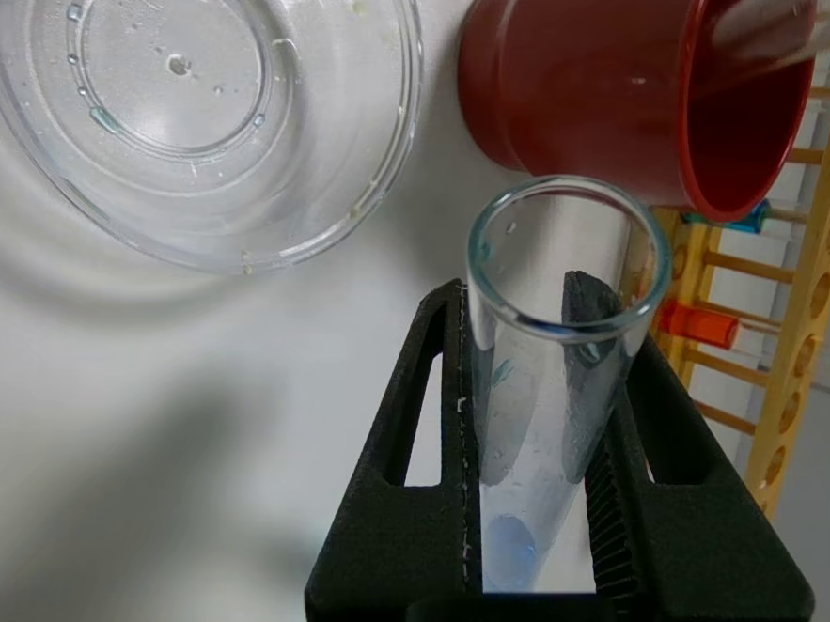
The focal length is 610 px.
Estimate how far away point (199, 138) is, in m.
0.158
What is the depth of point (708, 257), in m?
0.345
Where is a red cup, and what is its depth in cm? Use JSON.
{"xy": [589, 61], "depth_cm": 16.4}
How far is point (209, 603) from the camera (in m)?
0.199
